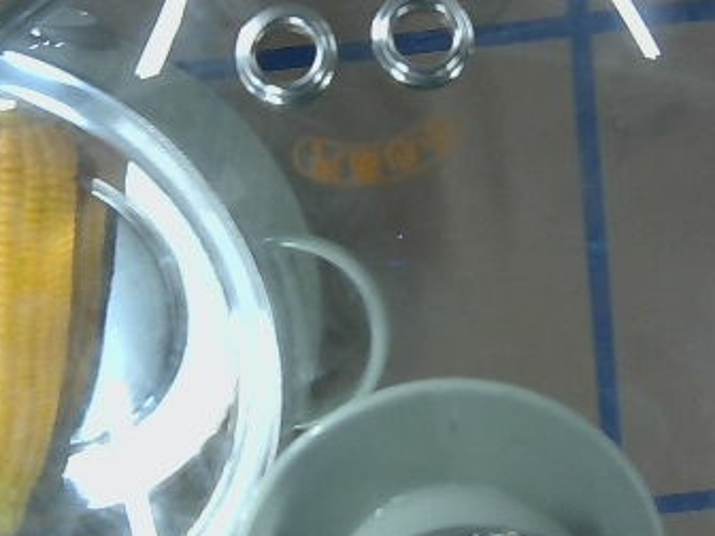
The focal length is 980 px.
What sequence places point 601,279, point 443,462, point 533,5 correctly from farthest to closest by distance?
point 601,279
point 533,5
point 443,462

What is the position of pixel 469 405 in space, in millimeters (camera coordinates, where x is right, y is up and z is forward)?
(19, -23, 167)

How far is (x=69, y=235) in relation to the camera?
285mm

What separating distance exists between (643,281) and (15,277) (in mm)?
290

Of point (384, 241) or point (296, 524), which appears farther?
point (384, 241)

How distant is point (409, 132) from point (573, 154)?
0.076 meters

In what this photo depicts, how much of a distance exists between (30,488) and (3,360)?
4.0 cm

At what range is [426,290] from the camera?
0.463 meters

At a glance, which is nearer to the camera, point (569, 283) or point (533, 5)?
point (533, 5)

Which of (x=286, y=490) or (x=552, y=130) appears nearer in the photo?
(x=286, y=490)

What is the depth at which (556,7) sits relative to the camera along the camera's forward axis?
0.429 meters

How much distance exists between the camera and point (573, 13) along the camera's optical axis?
16.93 inches

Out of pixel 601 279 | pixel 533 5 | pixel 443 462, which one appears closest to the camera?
pixel 443 462

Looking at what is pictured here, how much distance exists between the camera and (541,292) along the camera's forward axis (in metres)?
0.463

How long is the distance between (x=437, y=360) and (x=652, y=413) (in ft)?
0.348

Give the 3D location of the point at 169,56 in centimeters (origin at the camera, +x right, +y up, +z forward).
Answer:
(-4.5, 5.0, 23.3)

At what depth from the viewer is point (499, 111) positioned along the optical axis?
445 mm

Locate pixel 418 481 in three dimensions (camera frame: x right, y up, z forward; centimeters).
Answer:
(1.0, -3.5, 16.3)

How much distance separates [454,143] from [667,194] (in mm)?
101

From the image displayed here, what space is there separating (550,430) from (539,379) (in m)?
0.313

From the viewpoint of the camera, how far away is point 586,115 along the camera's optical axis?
1.457 ft

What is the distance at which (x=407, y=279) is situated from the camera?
1.514ft

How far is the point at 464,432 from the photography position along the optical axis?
0.543ft
